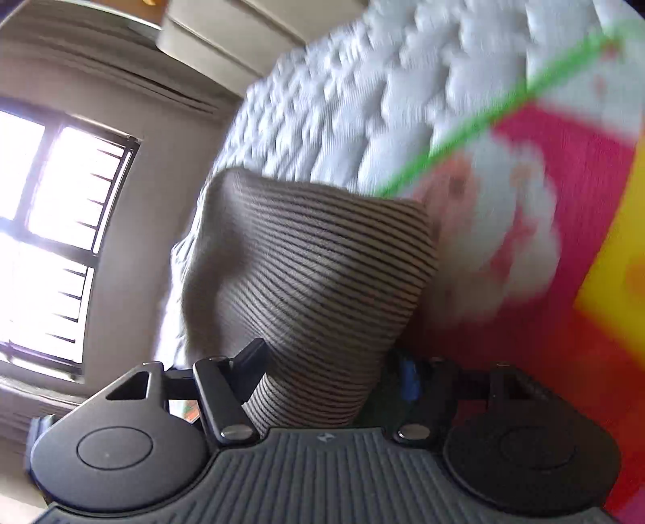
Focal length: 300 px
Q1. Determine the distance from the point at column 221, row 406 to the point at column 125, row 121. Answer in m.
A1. 1.67 m.

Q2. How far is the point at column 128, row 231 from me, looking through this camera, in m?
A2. 1.29 m.

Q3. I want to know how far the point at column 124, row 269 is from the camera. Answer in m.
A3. 1.31 m.

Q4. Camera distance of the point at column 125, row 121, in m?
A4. 1.13 m.

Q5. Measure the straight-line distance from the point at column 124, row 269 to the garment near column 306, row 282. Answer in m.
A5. 1.58 m.

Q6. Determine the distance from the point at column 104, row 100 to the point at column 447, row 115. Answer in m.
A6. 1.67 m.

